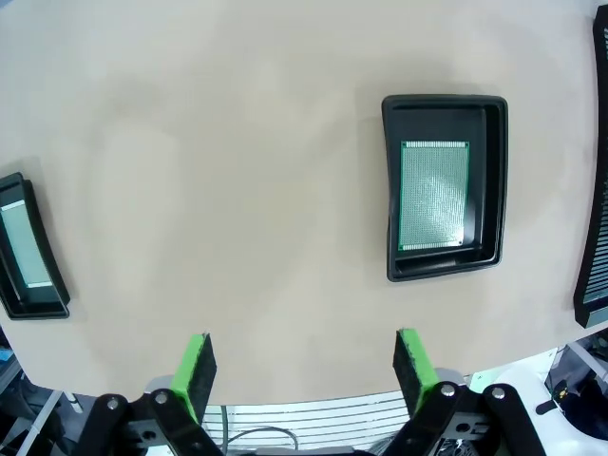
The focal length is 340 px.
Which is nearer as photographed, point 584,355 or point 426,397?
point 426,397

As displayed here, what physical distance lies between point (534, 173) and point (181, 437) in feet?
1.431

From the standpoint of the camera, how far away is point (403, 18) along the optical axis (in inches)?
11.39

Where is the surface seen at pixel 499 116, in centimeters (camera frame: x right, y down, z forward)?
(20.2, -12.0, 30.1)

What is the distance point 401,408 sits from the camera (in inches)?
25.46

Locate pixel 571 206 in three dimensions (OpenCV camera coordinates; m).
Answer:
(0.366, -0.036, 0.368)

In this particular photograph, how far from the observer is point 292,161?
335 millimetres

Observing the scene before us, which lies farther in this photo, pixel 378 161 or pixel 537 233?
pixel 537 233

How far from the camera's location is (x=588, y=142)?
338 mm

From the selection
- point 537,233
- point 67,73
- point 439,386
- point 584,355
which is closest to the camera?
point 439,386

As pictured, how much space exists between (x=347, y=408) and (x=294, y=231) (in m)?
0.463

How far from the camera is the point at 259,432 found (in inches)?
25.83

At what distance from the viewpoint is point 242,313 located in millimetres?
390

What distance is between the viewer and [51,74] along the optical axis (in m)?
0.282

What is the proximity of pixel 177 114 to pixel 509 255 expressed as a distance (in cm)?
42.3

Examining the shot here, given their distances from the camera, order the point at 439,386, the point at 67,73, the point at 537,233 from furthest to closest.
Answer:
the point at 537,233, the point at 67,73, the point at 439,386

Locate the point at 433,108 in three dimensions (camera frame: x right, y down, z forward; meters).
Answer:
(0.132, -0.127, 0.319)

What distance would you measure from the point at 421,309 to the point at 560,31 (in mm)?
407

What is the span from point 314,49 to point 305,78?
3.1 cm

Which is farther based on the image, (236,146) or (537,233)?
(537,233)

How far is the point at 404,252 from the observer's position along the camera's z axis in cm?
37.2

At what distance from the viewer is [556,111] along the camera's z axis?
324 millimetres

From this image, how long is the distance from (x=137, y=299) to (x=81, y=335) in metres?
0.129
